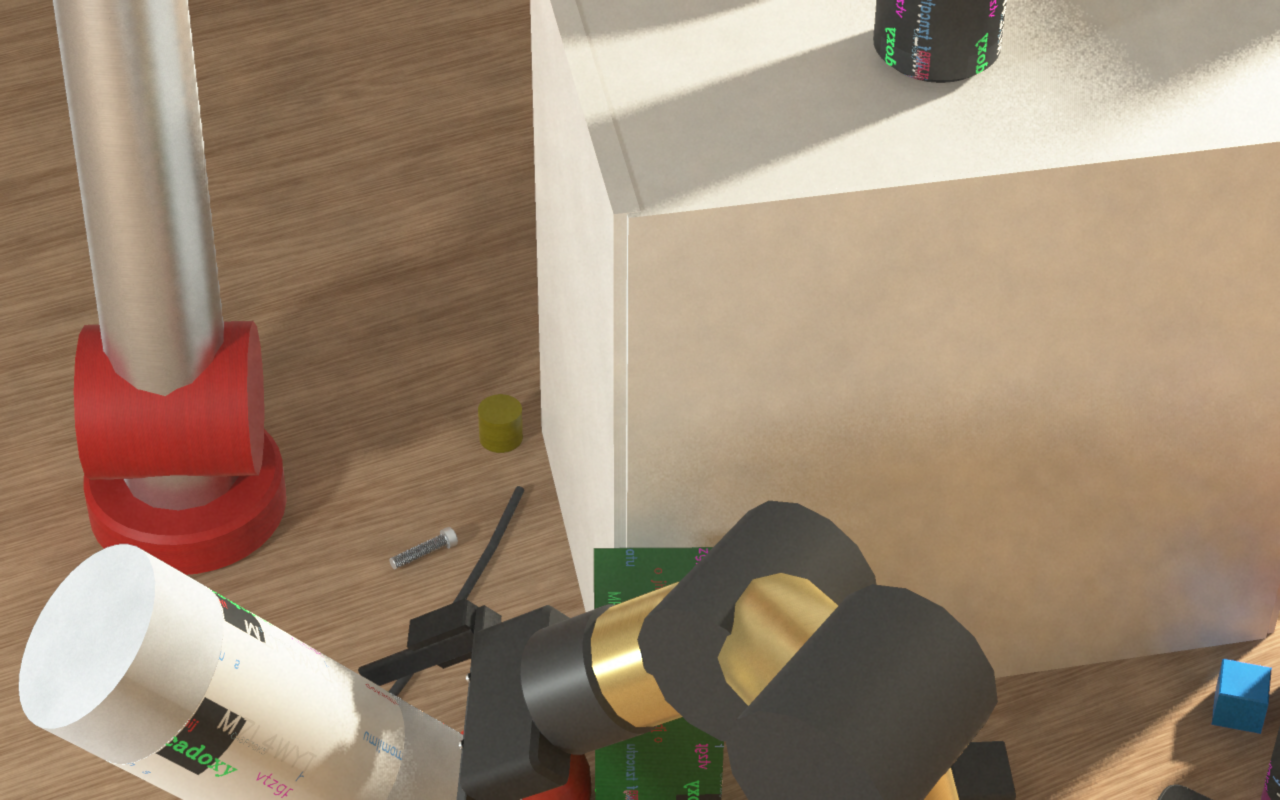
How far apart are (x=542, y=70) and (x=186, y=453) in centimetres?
31.9

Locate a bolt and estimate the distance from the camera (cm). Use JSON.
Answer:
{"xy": [425, 548], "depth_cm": 163.0}

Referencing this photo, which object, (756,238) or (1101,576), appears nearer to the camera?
(756,238)

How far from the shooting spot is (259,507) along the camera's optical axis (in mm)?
1622

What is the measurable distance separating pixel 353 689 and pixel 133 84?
40.6 centimetres

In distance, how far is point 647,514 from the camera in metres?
1.42

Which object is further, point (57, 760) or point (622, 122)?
point (57, 760)

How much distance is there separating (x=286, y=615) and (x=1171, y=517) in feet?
1.74

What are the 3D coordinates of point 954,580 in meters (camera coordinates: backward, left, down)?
(-1.500, -0.179, 0.103)

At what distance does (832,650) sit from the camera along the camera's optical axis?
38.02 inches

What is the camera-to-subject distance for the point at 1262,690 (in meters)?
1.52

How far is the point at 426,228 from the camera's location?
1873 millimetres

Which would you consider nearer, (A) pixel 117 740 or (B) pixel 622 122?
(A) pixel 117 740

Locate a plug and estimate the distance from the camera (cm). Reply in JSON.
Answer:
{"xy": [984, 772], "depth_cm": 148.6}

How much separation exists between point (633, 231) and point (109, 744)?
35.3cm

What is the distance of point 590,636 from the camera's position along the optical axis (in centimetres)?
113.2

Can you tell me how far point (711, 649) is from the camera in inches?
42.20

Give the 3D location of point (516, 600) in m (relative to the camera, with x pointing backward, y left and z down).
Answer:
(-1.611, 0.076, 0.123)

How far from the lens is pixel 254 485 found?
163.3cm
